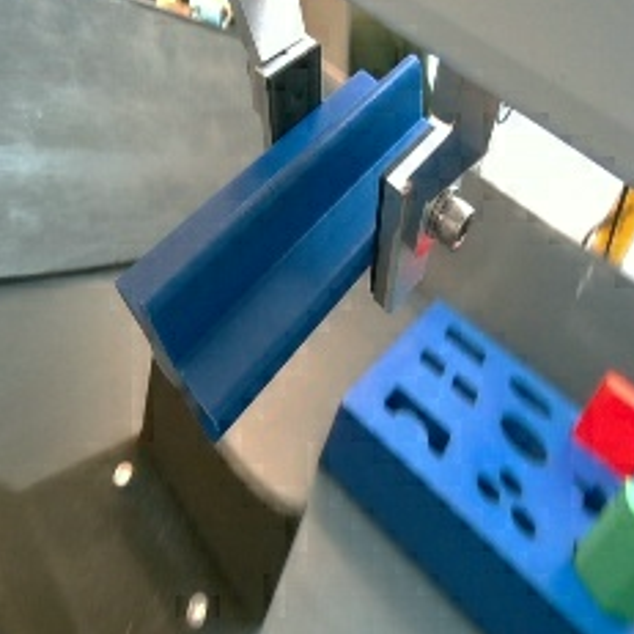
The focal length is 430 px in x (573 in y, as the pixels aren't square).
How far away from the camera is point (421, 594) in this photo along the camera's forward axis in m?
0.284

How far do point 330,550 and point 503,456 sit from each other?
0.147 m

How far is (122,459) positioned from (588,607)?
292mm

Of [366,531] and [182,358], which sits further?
[366,531]

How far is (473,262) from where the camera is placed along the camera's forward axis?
56.0 cm

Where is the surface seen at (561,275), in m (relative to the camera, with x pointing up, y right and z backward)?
(0.037, 0.292, -0.505)

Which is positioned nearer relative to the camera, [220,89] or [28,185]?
[28,185]

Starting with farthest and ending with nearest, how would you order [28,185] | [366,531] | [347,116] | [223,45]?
1. [223,45]
2. [28,185]
3. [366,531]
4. [347,116]

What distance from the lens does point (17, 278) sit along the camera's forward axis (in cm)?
33.5

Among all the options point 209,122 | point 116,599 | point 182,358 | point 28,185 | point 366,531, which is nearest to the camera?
point 182,358

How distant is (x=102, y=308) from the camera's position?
1.157ft

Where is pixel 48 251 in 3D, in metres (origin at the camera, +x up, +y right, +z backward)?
(0.041, -0.220, -0.349)

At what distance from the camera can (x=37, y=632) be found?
0.567 ft

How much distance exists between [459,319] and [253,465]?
27.5cm

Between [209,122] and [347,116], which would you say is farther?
[209,122]

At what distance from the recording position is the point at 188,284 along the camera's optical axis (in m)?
0.105

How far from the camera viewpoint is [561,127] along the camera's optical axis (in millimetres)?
65

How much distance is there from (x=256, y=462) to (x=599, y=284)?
1.384 ft

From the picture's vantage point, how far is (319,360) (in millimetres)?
417

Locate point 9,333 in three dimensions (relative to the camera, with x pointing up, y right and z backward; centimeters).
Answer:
(-0.9, -21.7, -30.2)

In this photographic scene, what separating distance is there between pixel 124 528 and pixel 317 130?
197 millimetres

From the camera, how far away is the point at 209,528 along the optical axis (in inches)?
9.52

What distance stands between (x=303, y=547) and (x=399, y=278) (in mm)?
196
